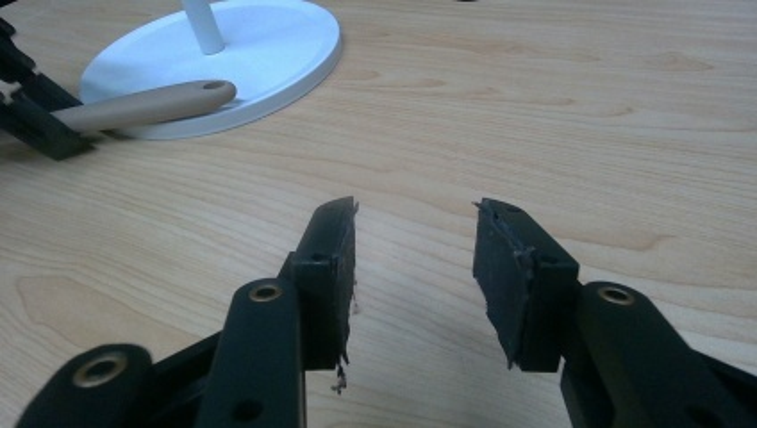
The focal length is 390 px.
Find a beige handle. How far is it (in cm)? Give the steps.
Pixel: (184, 100)
Edges: (65, 124), (235, 90)
Apparent span = √((235 − 65)² + (124 − 90)²) = 173 px
True span ≈ 10.6 cm
Depth = focal length × true span / apparent span = 390 × 10.6 / 173 = 23.9 cm
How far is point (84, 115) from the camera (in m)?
0.239
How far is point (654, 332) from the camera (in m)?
0.060
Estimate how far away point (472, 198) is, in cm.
19.7
